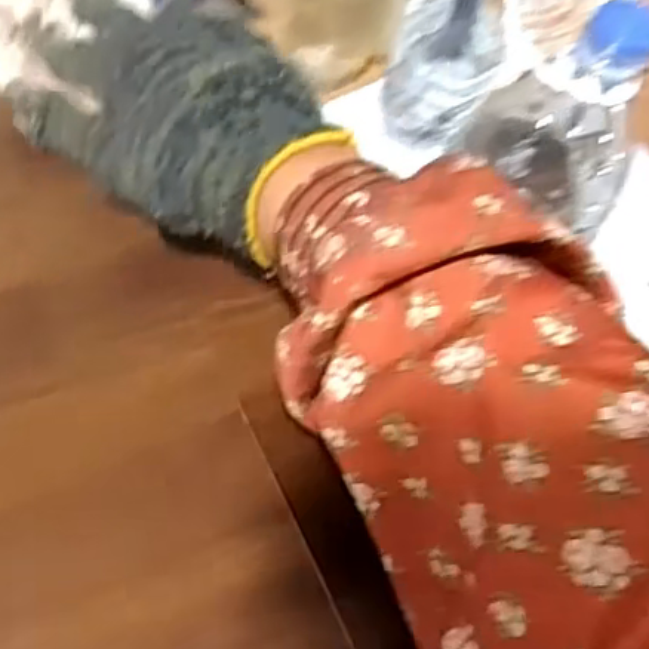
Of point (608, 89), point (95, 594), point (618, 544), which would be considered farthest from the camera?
point (608, 89)

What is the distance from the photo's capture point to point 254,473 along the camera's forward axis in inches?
11.61

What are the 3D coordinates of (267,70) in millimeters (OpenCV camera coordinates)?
(-23, -95, 334)

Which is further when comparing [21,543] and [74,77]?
[74,77]

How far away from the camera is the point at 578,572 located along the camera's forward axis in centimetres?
21.0

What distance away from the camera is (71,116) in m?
0.344

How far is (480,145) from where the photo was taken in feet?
1.595

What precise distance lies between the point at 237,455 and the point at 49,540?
73 mm

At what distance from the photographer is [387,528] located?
269mm

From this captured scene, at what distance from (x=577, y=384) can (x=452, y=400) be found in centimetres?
3.2

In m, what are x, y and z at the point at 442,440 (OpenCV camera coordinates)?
(0.033, 0.035, 0.249)

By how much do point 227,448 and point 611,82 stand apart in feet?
0.881

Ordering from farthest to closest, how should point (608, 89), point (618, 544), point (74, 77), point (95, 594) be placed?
1. point (608, 89)
2. point (74, 77)
3. point (95, 594)
4. point (618, 544)

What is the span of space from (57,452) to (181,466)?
45 millimetres

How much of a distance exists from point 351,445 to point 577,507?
74 mm

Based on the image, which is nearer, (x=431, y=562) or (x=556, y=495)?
(x=556, y=495)

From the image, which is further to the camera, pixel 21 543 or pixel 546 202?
pixel 546 202

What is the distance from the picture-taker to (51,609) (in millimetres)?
255

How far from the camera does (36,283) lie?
1.050ft

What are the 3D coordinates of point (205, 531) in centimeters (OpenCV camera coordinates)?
(-4.1, 7.1, 28.0)

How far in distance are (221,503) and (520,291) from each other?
12.0 centimetres

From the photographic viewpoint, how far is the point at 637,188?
0.615 meters

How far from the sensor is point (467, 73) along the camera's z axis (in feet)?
1.763
